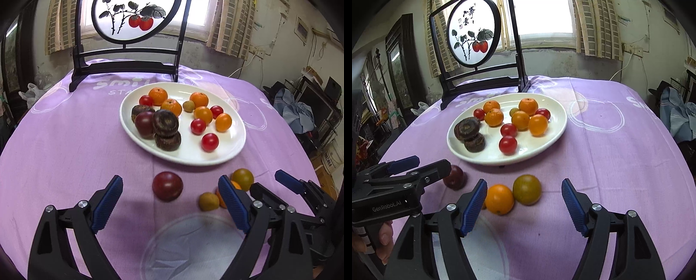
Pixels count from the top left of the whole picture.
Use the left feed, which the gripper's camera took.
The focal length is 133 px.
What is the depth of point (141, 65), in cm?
36.6
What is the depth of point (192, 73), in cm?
46.7
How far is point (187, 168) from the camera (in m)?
0.203
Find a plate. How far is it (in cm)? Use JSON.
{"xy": [236, 151], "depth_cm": 19.3}
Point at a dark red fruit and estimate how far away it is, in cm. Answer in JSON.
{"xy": [167, 186], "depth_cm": 15.0}
